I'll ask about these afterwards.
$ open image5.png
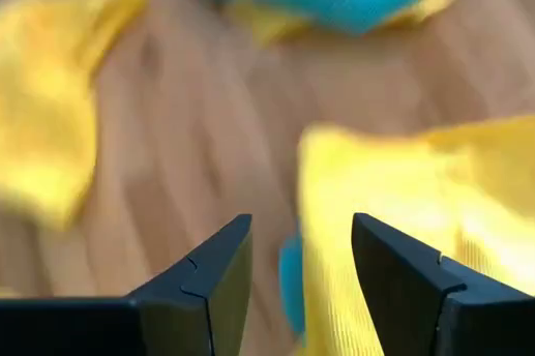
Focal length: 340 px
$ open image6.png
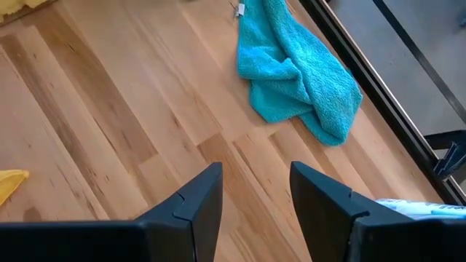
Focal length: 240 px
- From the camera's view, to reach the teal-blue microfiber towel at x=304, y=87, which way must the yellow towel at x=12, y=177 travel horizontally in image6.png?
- Right.
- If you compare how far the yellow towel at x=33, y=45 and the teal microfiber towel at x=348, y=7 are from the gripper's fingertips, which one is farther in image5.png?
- The yellow towel.
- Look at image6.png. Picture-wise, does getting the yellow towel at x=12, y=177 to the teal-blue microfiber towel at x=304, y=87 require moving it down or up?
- Up.
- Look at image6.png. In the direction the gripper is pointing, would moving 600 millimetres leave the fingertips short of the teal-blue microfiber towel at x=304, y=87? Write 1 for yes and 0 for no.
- 0
